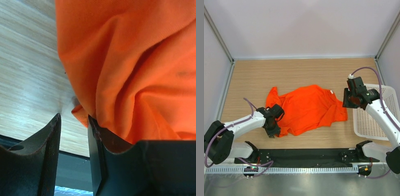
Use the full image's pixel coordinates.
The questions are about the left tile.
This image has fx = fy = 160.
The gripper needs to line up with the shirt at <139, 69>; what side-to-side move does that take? Right: 0.04 meters
